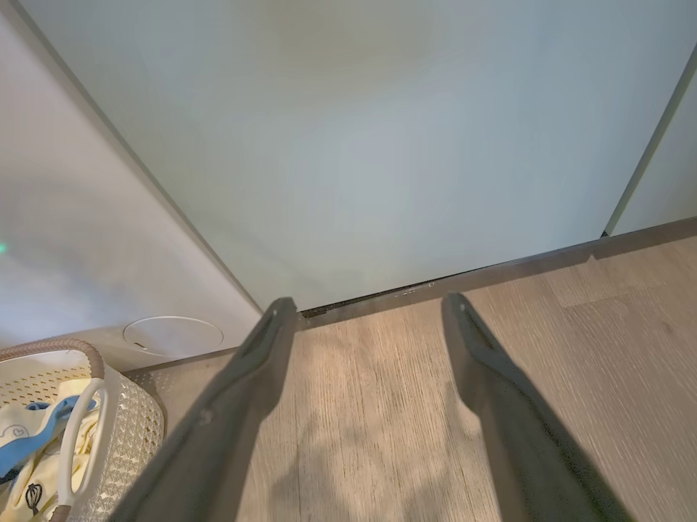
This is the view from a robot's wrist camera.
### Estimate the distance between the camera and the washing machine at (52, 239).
28.9 cm

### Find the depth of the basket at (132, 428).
40.0 cm

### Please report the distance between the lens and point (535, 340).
44.2 cm

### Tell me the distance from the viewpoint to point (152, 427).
43.7 cm

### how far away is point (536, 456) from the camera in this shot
6.1 cm

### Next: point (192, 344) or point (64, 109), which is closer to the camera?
point (64, 109)

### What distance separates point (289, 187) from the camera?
27.9 cm

